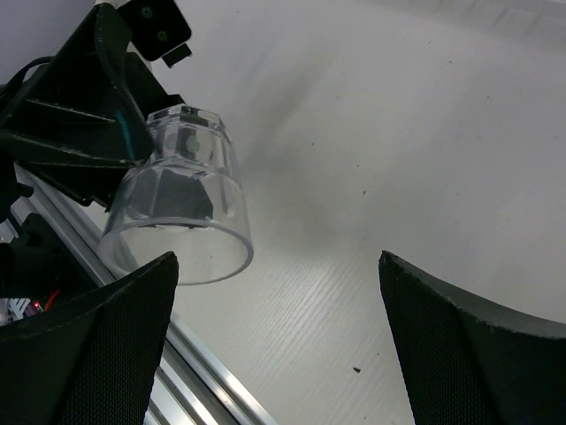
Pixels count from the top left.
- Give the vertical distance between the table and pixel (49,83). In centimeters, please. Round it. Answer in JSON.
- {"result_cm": 21}
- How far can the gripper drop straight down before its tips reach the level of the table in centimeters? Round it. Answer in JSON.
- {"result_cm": 16}
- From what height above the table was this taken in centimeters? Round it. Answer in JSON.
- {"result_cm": 30}
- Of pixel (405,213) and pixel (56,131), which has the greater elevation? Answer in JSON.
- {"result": "pixel (56,131)"}
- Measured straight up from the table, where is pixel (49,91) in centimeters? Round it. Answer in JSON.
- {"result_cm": 20}
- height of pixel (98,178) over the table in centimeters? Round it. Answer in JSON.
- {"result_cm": 16}
